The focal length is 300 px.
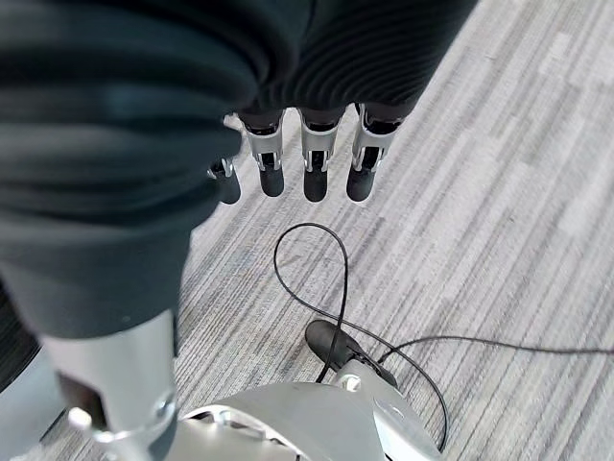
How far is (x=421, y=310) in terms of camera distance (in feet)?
1.82

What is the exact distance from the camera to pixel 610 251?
1.702 feet

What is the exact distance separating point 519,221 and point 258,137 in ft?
1.95

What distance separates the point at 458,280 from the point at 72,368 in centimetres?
60.5

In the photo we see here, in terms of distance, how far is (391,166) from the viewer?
0.63 meters

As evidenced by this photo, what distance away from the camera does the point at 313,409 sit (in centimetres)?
18.4

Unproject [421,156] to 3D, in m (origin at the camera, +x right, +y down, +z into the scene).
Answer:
(0.265, -0.180, 0.620)

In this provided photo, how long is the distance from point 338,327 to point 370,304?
0.07 meters

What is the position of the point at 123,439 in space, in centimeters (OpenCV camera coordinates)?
(-4.1, 4.7, 7.3)

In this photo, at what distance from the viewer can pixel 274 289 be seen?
0.61 metres

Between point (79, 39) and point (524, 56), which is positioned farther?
point (524, 56)

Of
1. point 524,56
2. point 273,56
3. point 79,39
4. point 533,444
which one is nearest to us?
point 79,39

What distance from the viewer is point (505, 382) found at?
0.50 m

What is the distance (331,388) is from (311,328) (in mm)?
348

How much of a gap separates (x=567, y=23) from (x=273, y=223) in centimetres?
74.7

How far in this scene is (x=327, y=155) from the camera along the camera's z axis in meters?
0.18

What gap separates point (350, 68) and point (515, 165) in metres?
0.66

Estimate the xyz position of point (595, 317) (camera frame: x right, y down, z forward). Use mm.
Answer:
(508, 123, 502)

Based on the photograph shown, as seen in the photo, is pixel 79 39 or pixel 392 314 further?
pixel 392 314

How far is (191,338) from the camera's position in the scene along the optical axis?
24.42 inches

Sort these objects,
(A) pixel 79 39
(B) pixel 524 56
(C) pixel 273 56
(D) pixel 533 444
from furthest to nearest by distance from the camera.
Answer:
(B) pixel 524 56 → (D) pixel 533 444 → (C) pixel 273 56 → (A) pixel 79 39

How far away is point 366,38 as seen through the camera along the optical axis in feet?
0.23

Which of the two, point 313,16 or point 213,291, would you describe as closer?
point 313,16
